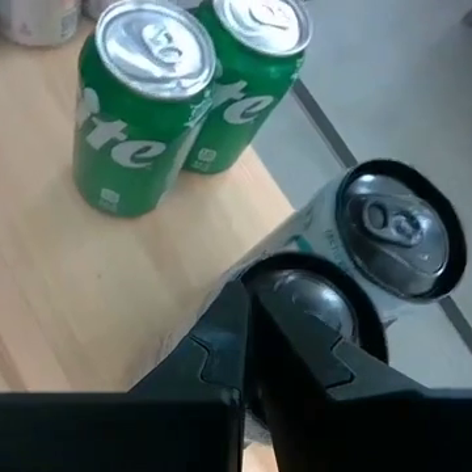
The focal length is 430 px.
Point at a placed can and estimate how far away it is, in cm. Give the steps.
Pixel: (379, 223)
Edge pixels: (311, 201), (401, 305)
Span in pixels = √((401 − 311)² + (305 − 201)²) = 138 px
True span ≈ 4.6 cm
Depth = focal length × true span / span in pixels = 430 × 4.6 / 138 = 14.3 cm
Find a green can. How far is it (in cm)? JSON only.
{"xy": [146, 63], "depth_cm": 18.0}
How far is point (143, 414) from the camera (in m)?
0.04
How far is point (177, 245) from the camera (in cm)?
28.7
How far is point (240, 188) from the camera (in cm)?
32.0
